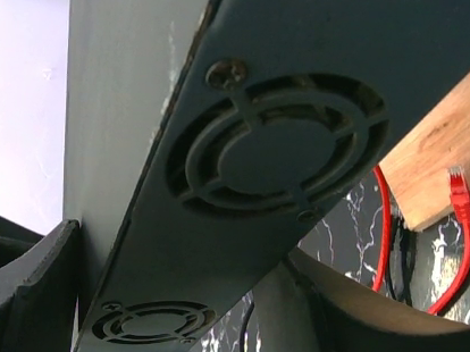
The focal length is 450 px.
(1) Approach-axis distance from fingertips to the red connector at 460,197, please.
A: 286 mm B: 181 mm C: 114 mm
Solution: C
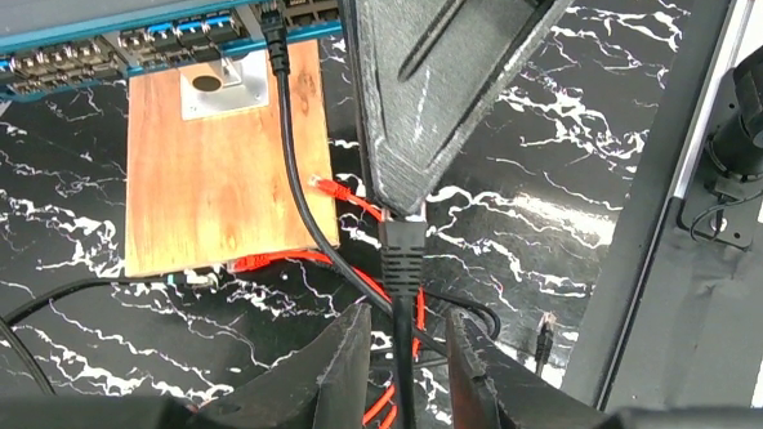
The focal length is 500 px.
(2) Approach-axis distance from fingertips to the black-booted connector at 402,237, please.
Solution: 14 mm
